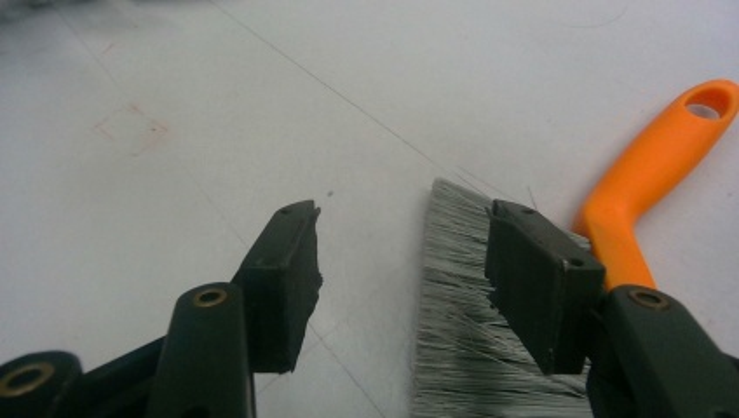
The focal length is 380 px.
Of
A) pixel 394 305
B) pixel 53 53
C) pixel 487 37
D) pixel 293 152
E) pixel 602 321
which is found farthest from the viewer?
pixel 53 53

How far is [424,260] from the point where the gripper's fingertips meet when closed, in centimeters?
5.0

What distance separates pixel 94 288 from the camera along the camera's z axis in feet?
0.541

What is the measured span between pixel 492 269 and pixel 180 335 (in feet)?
0.235

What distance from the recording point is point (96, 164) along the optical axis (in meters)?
0.205

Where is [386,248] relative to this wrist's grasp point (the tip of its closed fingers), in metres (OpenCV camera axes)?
(-0.001, 0.010, 0.050)

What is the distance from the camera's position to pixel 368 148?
193mm

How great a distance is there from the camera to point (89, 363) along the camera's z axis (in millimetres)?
147

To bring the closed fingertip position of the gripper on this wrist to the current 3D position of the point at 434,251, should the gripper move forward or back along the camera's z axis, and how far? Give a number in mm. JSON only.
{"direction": "forward", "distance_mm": 47}

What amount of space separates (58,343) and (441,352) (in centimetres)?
15.3

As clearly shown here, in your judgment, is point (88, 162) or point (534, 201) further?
point (88, 162)

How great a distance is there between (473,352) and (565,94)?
14.7 centimetres

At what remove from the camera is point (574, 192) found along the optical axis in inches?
6.64

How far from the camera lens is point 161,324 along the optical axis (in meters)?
0.153

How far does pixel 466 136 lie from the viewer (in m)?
0.192

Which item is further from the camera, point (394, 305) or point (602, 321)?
point (394, 305)

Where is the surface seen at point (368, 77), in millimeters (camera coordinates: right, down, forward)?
(0, -77, 223)

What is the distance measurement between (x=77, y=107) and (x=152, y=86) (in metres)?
0.047

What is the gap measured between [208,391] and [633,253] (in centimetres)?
14.3

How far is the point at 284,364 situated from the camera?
2.88 inches

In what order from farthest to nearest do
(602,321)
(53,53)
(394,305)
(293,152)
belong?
(53,53), (293,152), (394,305), (602,321)

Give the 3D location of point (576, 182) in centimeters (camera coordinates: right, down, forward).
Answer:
(9.4, -1.2, 17.1)

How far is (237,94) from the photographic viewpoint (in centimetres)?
22.5

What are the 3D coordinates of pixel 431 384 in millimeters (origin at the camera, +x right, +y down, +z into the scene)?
(22, 61, 132)

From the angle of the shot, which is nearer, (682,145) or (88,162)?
(682,145)

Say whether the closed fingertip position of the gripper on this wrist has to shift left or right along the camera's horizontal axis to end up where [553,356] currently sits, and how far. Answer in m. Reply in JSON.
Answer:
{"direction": "right", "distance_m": 0.027}
